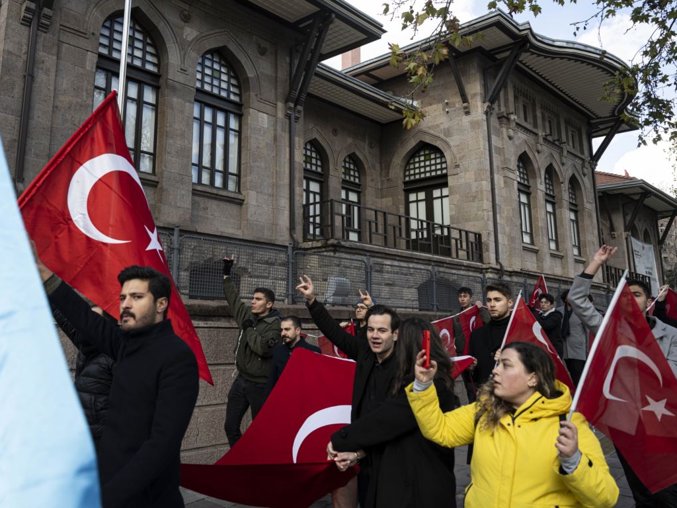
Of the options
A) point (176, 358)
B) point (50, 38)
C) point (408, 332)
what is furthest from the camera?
point (50, 38)

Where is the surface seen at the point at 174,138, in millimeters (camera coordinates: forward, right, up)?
(12511, -3755, 2648)

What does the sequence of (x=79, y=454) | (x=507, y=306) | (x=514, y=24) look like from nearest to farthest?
(x=79, y=454) → (x=507, y=306) → (x=514, y=24)

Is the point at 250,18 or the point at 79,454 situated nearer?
the point at 79,454

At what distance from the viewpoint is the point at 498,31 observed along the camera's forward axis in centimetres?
1815

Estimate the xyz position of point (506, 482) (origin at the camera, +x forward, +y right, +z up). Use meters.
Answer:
(2.50, 0.77, -1.05)

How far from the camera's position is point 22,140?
32.1 feet

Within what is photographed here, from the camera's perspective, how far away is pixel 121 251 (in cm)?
431

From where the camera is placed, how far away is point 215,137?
1362cm

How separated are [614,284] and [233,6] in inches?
944

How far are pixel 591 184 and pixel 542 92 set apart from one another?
6063 millimetres

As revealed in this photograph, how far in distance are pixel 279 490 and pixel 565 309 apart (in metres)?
6.88

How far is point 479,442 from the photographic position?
2.69 m

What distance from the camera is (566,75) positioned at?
22.0 metres

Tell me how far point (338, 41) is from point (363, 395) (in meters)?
13.8

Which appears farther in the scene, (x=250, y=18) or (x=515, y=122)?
(x=515, y=122)

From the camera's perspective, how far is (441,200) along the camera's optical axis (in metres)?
20.9

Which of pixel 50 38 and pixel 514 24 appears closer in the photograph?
pixel 50 38

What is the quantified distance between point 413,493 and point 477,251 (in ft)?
55.4

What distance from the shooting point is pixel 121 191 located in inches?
177

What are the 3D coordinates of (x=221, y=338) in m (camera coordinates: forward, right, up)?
(7.91, -1.70, -1.23)

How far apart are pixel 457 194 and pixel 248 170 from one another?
904cm

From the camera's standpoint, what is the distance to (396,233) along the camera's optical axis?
797 inches
